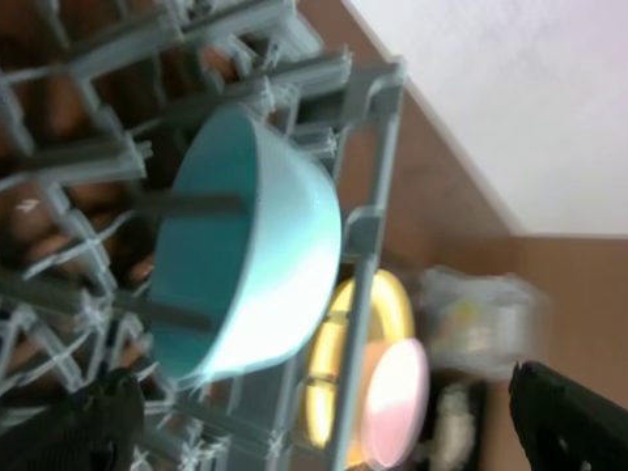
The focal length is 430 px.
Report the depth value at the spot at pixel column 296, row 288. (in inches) About 6.4 in.
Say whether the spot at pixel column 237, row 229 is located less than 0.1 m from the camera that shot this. No.
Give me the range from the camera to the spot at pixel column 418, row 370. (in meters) About 0.448 m.
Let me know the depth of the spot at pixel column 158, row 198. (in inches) About 8.7 in.
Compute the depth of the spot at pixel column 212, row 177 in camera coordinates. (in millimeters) About 199 mm.
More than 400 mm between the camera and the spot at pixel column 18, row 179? No.
